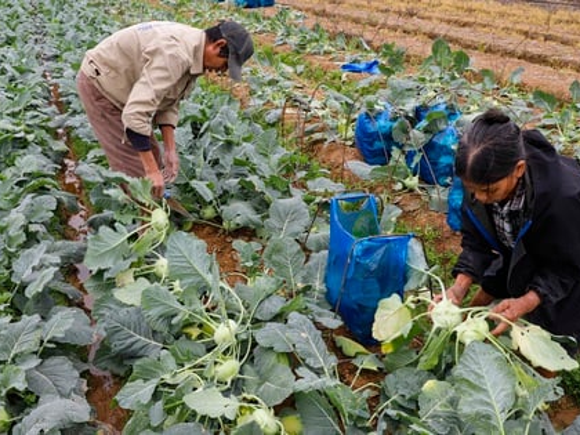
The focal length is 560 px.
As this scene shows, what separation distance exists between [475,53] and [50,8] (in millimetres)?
8659

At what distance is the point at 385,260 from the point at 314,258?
535 millimetres

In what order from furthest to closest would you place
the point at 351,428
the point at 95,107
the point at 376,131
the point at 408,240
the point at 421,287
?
the point at 376,131 > the point at 95,107 > the point at 421,287 > the point at 408,240 > the point at 351,428

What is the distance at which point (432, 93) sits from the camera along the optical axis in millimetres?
5481

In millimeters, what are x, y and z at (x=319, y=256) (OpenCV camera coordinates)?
(154, 204, 2976)

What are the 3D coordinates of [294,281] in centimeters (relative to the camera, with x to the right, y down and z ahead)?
(2, 32, 284)

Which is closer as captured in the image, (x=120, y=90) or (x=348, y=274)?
(x=348, y=274)

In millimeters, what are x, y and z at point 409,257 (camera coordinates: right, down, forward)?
(552, 186, 2645)

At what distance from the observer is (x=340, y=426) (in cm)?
227

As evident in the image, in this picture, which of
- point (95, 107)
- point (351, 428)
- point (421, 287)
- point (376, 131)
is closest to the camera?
point (351, 428)

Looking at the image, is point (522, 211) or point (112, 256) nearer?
point (522, 211)

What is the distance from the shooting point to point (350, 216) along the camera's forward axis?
2903 mm

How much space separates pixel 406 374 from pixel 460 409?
16.5 inches

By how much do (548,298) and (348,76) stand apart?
19.2ft

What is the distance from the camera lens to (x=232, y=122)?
4.75m

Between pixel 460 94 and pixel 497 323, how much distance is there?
12.3ft

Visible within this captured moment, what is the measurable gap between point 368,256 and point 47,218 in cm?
204

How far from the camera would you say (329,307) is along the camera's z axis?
284 centimetres

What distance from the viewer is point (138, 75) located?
347 cm

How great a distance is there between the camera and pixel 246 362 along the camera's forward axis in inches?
99.8

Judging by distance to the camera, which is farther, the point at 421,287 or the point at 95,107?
the point at 95,107

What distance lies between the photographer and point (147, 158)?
3283 millimetres

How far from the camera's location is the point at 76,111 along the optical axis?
19.3 feet
